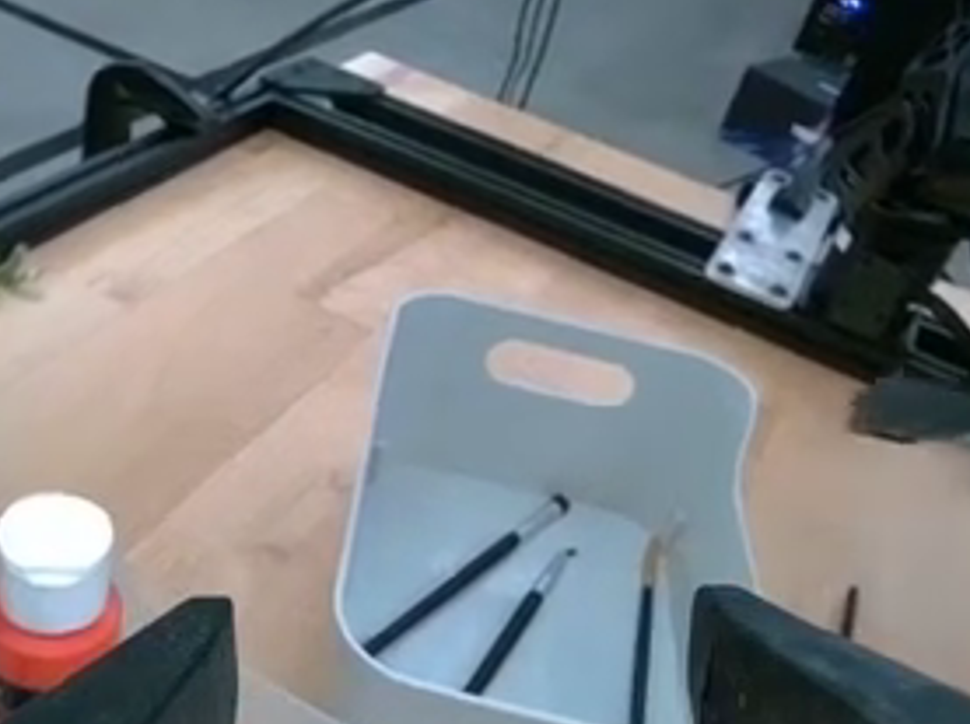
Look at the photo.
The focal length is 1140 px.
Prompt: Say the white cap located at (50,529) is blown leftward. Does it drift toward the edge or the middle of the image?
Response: the edge

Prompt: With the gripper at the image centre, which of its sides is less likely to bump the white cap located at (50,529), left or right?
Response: right

